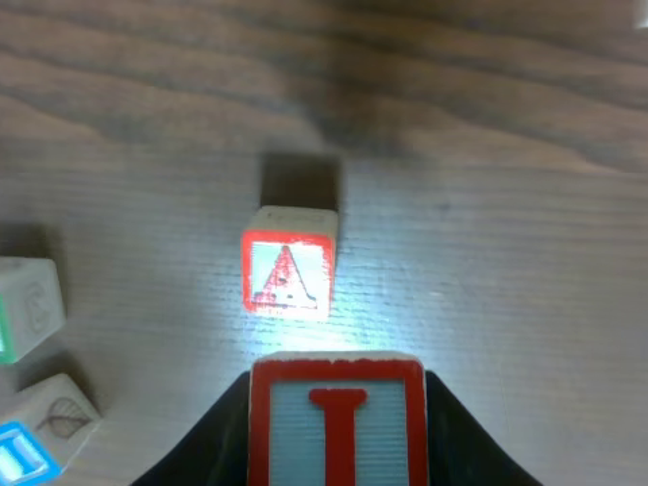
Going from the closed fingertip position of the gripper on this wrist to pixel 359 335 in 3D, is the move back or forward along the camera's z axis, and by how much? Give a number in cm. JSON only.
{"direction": "forward", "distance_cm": 8.5}

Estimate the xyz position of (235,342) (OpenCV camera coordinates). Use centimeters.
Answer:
(-3.7, 4.2, 18.5)

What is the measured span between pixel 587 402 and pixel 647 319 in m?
0.044

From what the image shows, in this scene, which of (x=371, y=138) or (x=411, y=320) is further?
(x=411, y=320)

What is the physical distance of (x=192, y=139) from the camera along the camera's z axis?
158 mm

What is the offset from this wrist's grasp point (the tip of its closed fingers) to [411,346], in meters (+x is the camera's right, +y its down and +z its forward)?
(0.036, 0.009, 0.085)

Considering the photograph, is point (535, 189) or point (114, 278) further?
point (114, 278)

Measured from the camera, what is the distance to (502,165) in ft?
0.505

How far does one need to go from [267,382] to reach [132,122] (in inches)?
4.77

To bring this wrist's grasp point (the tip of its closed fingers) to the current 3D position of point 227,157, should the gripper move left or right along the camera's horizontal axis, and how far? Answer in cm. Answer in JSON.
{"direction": "left", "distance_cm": 3.5}

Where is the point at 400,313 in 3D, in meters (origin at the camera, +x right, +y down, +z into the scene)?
(0.031, 0.028, 0.175)

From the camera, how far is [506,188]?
0.157 meters

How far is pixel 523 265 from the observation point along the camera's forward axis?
16.6 cm

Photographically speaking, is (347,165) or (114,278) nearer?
(347,165)

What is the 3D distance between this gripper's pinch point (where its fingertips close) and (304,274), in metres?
0.051

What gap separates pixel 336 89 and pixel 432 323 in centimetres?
9.7

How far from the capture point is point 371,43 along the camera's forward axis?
14.4 centimetres

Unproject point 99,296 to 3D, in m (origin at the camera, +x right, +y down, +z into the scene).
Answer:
(-0.093, 0.022, 0.181)

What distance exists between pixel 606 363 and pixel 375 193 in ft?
0.394

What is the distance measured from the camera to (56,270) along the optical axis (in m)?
0.179

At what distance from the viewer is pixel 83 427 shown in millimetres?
191

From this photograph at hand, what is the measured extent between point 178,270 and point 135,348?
0.044 m

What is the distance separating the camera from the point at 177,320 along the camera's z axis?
183mm

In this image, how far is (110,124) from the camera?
0.158 m

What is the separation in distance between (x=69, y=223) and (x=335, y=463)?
0.149 metres
